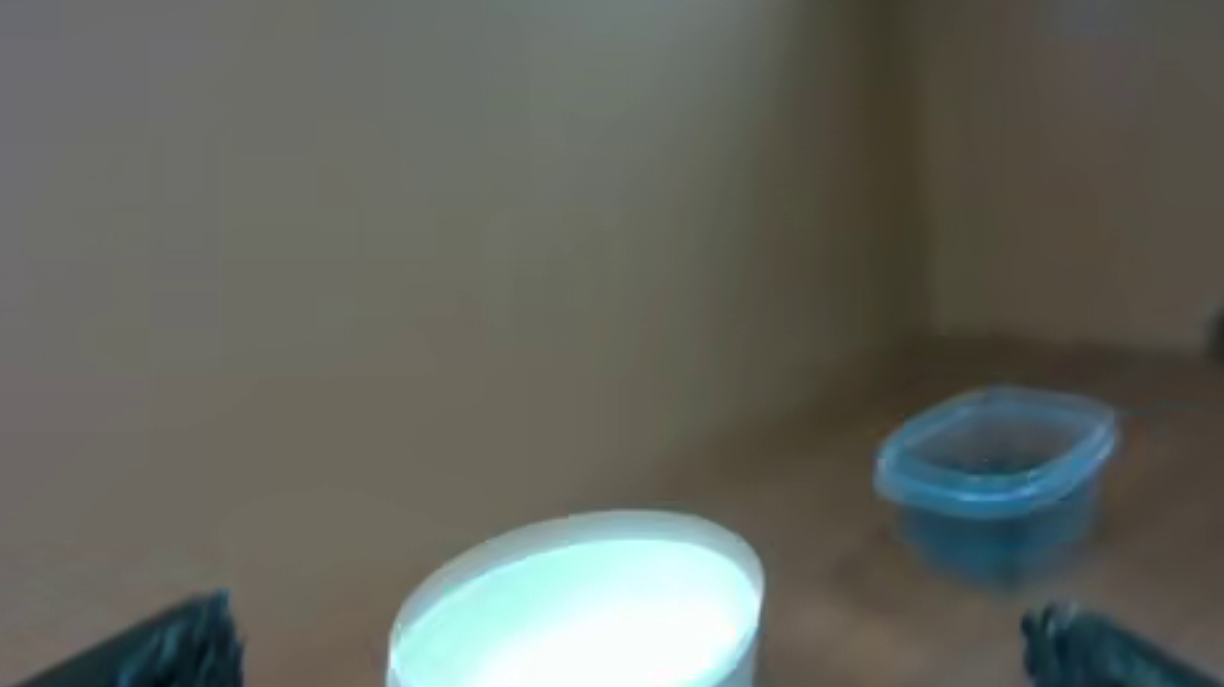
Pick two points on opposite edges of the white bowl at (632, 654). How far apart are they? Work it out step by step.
Physical size ≈ 14.7 cm
Opposite edges: (389, 663), (750, 663)
Apparent size = 750 - 389 = 361 px
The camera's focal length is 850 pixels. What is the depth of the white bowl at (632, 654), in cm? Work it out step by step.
Depth = focal length × physical size / apparent size = 850 × 14.7 / 361 = 34.6 cm
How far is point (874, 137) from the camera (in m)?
1.007
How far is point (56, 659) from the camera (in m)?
0.542
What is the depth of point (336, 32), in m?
0.609
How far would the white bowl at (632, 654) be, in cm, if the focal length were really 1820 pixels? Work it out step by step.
Depth = focal length × physical size / apparent size = 1820 × 14.7 / 361 = 74.1 cm
